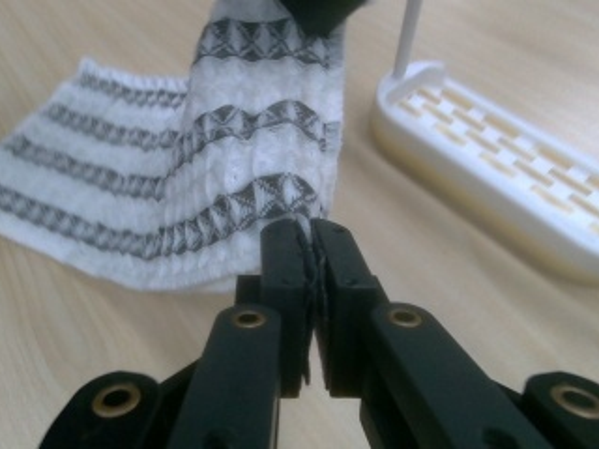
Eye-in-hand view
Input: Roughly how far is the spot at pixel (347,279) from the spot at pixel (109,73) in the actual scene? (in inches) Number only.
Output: 11.1
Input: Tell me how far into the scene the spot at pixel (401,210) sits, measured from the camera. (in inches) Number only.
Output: 8.9
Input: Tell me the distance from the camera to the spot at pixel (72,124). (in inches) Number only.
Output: 10.0
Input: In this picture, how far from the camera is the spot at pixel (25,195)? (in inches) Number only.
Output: 8.7
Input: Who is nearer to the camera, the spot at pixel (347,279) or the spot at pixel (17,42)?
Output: spot at pixel (347,279)
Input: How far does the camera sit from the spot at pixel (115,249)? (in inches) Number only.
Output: 8.0
